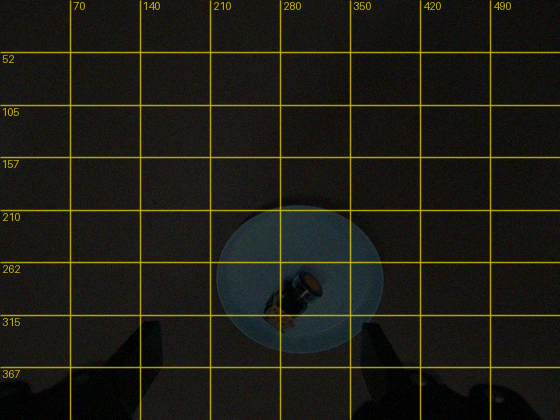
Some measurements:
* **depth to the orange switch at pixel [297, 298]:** 369mm
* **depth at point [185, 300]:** 414mm
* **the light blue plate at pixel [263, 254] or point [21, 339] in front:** the light blue plate at pixel [263, 254]
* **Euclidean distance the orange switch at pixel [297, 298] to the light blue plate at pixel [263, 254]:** 61mm
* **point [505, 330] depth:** 400mm
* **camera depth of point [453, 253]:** 373mm
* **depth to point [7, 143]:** 364mm
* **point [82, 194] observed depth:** 378mm
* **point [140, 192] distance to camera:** 372mm
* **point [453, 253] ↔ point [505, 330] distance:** 124mm
